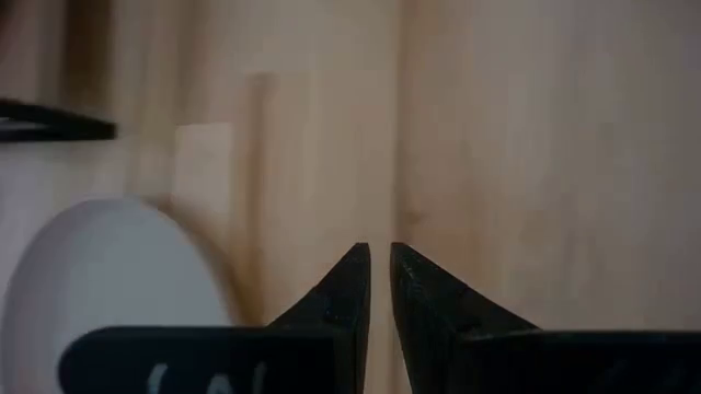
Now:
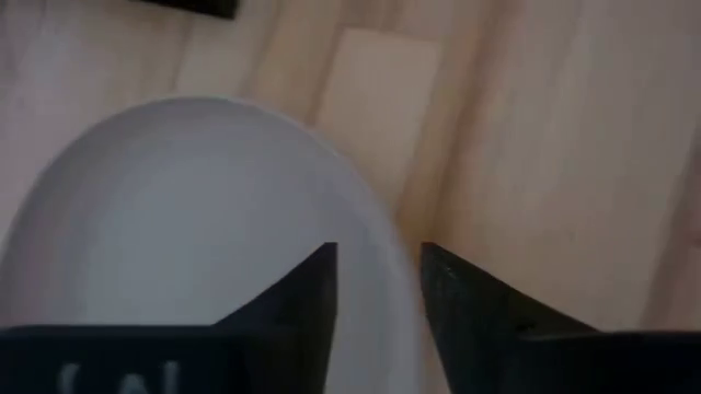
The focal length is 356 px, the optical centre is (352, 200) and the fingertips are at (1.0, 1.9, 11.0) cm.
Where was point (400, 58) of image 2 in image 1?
[211, 138]
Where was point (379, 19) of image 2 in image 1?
[195, 112]
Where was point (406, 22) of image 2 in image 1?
[211, 112]
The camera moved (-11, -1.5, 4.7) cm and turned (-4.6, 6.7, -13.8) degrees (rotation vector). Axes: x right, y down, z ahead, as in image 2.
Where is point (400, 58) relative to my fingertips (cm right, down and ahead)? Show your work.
Same point in image 1: (211, 138)
Lens distortion: small
Without the rotation = (211, 138) rotated by (4.6, -6.7, 13.8) degrees = (181, 64)
Parallax in x = 181 - 400 = -219 px
Pixels from centre = 181 - 352 = -171 px
Depth = (focal length * move right - pixels from centre * move ahead) / parallax = (356 * (-11) - (-171) * 4.7) / (-219) = (-3916 - (-803.7)) / (-219) = -3112.3 / (-219) = 14.2 cm
Right of the camera = (x - centre x) * depth / focal length = (400 - 352) * 14.2 / 356 = 1.9 cm
Down from the camera = (y - centre y) * depth / focal length = (58 - 200) * 14.2 / 356 = -5.7 cm
Offset = (right, down, depth) - fingertips = (1.9, -5.7, 14.2) - (1.0, 1.9, 11.0) = (0.9, -7.6, 3.2) cm
If I closed now, would that point be between the fingertips? no
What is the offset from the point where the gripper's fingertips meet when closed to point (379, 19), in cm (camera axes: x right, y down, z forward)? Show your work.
Same point in image 1: (195, 112)
Lens distortion: small
Without the rotation = (195, 112) rotated by (4.6, -6.7, 13.8) degrees = (169, 31)
Parallax in x = 169 - 379 = -210 px
Pixels from centre = 169 - 352 = -183 px
Depth = (focal length * move right - pixels from centre * move ahead) / parallax = (356 * (-11) - (-183) * 4.7) / (-210) = (-3916 - (-860.1)) / (-210) = -3055.9 / (-210) = 14.6 cm
Right of the camera = (x - centre x) * depth / focal length = (379 - 352) * 14.6 / 356 = 1.1 cm
Down from the camera = (y - centre y) * depth / focal length = (19 - 200) * 14.6 / 356 = -7.4 cm
Offset = (right, down, depth) - fingertips = (1.1, -7.4, 14.6) - (1.0, 1.9, 11.0) = (0.1, -9.3, 3.6) cm
If I closed now, would that point be between the fingertips? no
